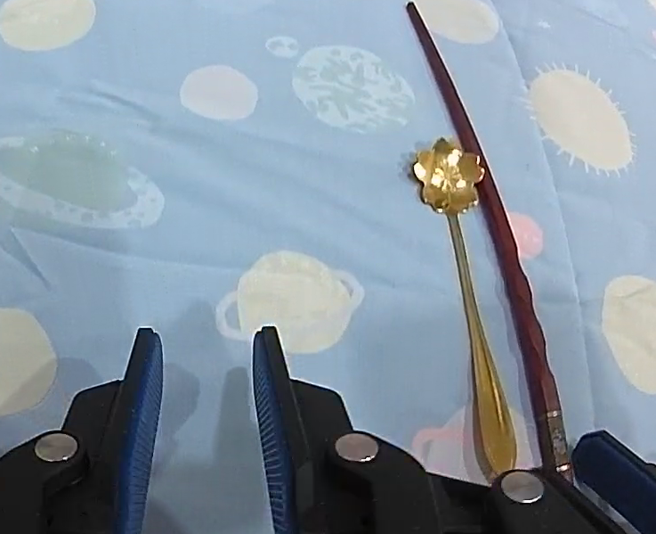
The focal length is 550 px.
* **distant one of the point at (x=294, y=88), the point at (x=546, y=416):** The point at (x=294, y=88).
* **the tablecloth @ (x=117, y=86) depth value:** 19cm.
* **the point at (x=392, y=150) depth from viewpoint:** 20cm.
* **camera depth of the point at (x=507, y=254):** 19cm.
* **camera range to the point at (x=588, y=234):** 21cm.
